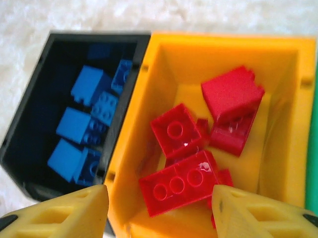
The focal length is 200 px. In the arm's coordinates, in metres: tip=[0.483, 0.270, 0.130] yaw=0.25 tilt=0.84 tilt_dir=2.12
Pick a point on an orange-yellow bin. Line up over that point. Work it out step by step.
Orange-yellow bin: pixel (223, 40)
Where the gripper would land: (183, 193)
Offset right in the image ≈ 0.041 m
Offset up in the image ≈ 0.107 m
Image right, in the arm's axes = (cos(yaw), sin(yaw)) = (cos(0.25), sin(0.25)) = (0.969, 0.247)
Image up, in the arm's axes = (-sin(yaw), cos(yaw)) = (-0.247, 0.969)
Move = offset right × image right + offset up × image up = 0.041 × (0.969, 0.247) + 0.107 × (-0.247, 0.969) = (0.013, 0.114) m
New position = tip + move = (0.483, 0.270) + (0.013, 0.114) = (0.496, 0.384) m
Distance to move = √(0.013² + 0.114²) = 0.115 m
Lined up to begin with (within 0.02 m)? 0.115 ≥ 0.02, so no
